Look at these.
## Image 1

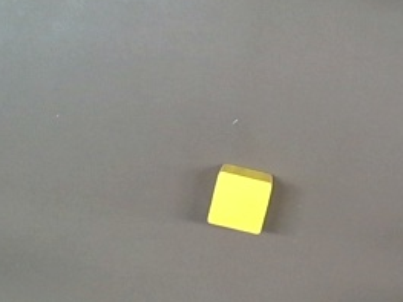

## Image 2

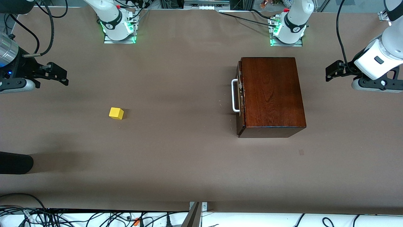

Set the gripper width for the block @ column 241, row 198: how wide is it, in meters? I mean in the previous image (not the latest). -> 0.054
